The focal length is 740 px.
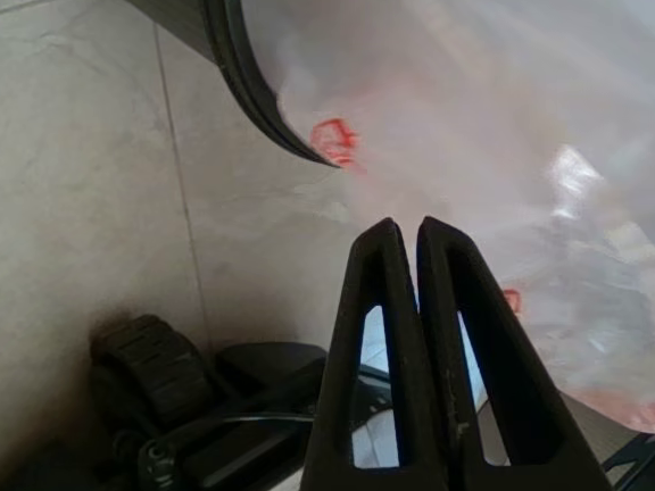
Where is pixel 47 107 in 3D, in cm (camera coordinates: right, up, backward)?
(-20.4, 10.0, -54.9)

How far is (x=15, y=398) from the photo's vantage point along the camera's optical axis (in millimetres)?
654

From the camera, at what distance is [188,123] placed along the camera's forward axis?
641mm

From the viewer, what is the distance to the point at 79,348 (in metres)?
0.68

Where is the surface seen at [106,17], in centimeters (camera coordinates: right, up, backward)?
(-16.0, 16.5, -54.8)

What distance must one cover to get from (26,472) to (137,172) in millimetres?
275

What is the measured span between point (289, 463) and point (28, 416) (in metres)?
0.28

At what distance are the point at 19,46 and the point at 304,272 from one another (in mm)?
411

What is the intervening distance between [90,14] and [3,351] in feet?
0.94

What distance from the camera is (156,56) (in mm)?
590

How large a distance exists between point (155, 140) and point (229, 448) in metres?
0.26

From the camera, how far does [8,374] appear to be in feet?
2.09

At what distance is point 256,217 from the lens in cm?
75.1

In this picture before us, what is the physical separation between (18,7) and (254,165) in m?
0.27

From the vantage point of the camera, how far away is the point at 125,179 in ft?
2.05

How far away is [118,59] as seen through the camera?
0.57m

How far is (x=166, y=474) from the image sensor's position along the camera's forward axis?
1.631 ft

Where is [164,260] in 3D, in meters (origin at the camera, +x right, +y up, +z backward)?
(-0.152, -0.015, -0.695)
